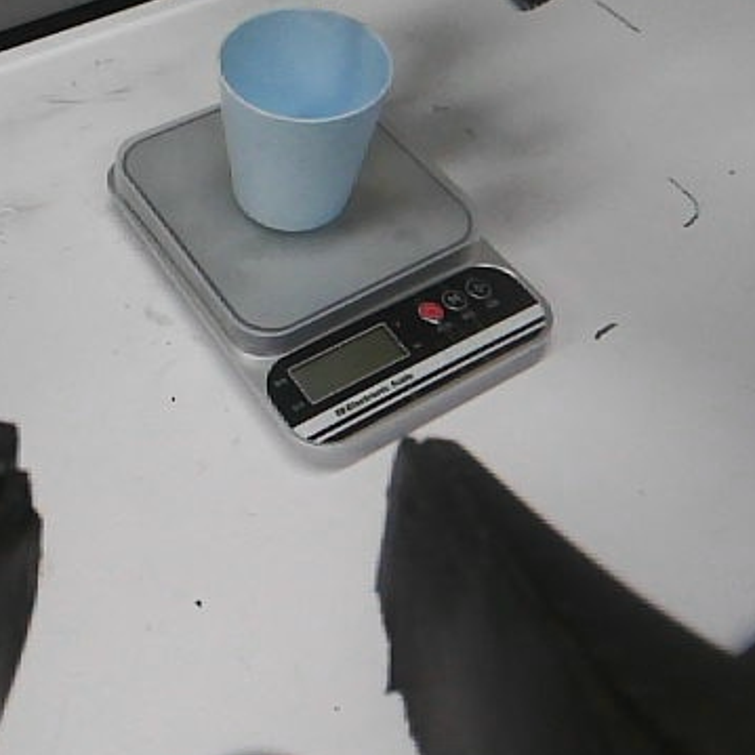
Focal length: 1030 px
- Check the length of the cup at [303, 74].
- 4.0 inches
